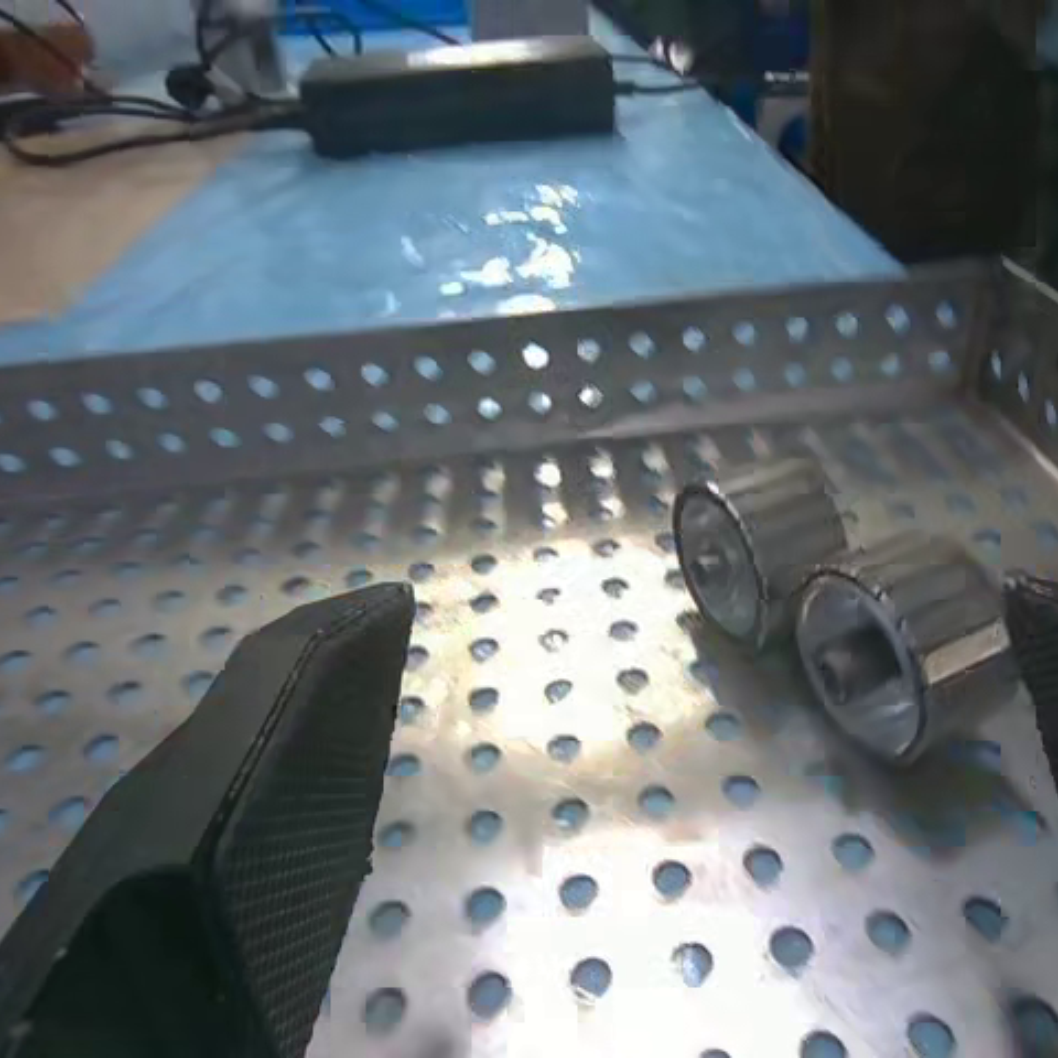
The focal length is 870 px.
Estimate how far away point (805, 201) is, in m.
0.455
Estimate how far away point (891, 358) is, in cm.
24.3
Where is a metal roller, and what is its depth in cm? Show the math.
Position in the image: (900, 629)
Edges: (863, 552), (951, 729)
Size in pixels = sqrt((951 - 863)^2 + (729 - 552)^2) = 198 px
True size: about 3.4 cm
Distance from the camera = focal length * true size / size in pixels = 870 * 3.4 / 198 = 14.9 cm
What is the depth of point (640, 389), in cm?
23.9
